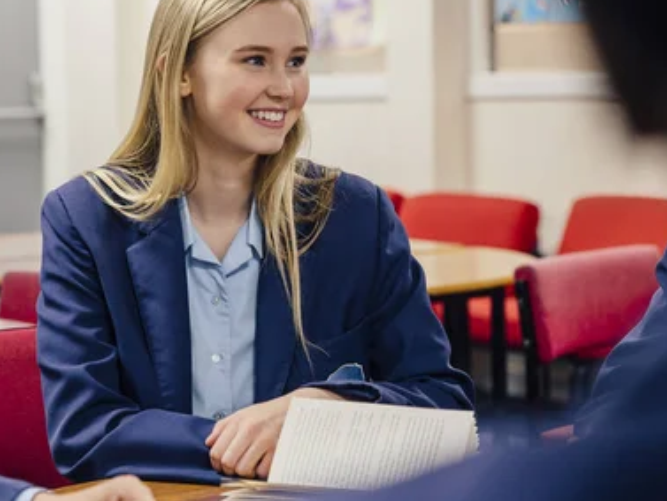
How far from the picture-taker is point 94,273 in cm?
215

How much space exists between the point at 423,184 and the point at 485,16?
86cm

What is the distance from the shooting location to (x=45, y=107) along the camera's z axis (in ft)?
28.9

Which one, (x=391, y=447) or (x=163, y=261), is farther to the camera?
(x=163, y=261)

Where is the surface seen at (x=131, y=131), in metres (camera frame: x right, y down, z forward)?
(-0.35, -0.21, 2.36)

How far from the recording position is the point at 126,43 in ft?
28.1

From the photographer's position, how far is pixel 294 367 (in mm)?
2177

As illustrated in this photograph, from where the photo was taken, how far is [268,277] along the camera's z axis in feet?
7.20

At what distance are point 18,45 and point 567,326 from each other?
5849 millimetres

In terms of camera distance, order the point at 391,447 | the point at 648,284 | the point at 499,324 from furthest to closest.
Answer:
the point at 499,324, the point at 648,284, the point at 391,447

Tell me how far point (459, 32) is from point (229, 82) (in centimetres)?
444

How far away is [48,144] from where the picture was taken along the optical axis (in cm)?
883

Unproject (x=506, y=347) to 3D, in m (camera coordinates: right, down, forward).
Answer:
(0.63, 0.36, 5.02)

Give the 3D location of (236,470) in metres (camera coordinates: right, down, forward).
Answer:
(-0.13, 0.30, 1.89)

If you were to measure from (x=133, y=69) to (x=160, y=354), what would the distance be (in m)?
6.67

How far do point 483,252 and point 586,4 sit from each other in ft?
14.8

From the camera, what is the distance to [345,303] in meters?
2.23

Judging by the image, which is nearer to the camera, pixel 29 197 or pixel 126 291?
pixel 126 291

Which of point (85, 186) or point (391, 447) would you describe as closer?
point (391, 447)

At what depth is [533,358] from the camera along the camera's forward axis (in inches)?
157

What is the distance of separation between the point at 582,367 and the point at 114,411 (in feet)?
12.0

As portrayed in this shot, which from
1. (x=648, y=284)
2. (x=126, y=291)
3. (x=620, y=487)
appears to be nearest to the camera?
(x=620, y=487)

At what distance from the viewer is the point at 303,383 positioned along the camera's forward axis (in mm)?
2185
